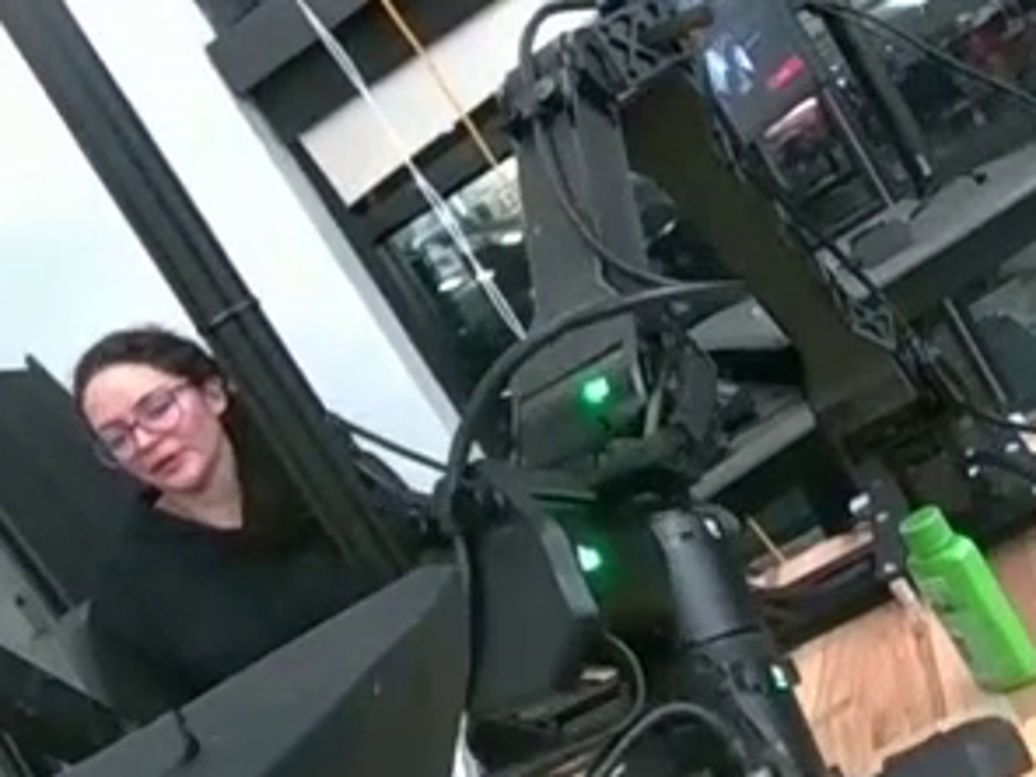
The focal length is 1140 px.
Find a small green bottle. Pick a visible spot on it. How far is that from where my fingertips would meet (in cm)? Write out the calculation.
Where the fingertips would meet: pixel (798, 605), depth ≈ 10.9 cm
Small green bottle: pixel (953, 572), depth ≈ 54.9 cm
Ahead = object depth - fingertip depth = 54.9 - 10.9 = 44.0 cm
Right of the fingertips ≈ 11.7 cm
Down from the fingertips ≈ 5.9 cm
Distance = √(ahead² + right² + down²) = √(44.0² + 11.7² + 5.9²) = 45.9 cm
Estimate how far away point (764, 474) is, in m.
1.13
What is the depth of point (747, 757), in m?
0.35
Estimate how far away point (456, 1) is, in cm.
354.1
